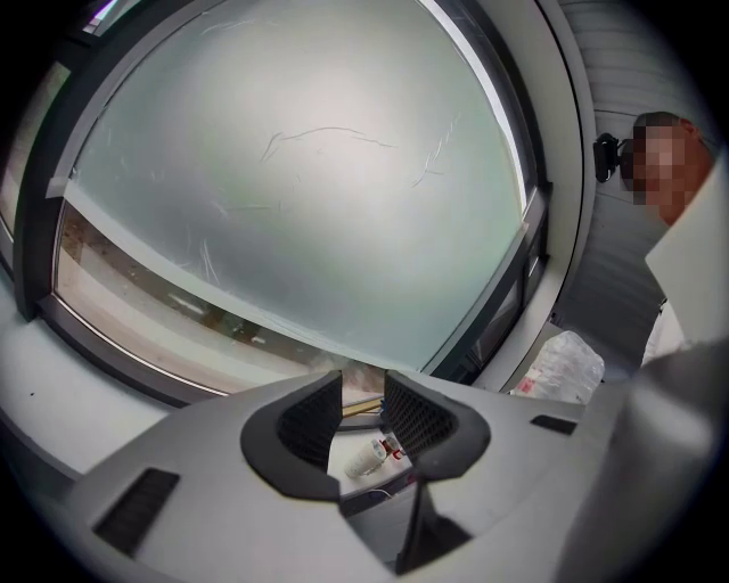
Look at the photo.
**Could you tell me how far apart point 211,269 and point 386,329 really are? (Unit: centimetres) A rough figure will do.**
Approx. 57 centimetres.

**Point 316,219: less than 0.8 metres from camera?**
Yes.

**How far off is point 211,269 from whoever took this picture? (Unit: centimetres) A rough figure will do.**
Approx. 31 centimetres.

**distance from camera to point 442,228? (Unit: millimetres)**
Approx. 567 millimetres.

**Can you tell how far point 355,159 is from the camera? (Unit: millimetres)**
Approx. 356 millimetres.

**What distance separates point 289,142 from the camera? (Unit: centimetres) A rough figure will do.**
Approx. 28 centimetres.

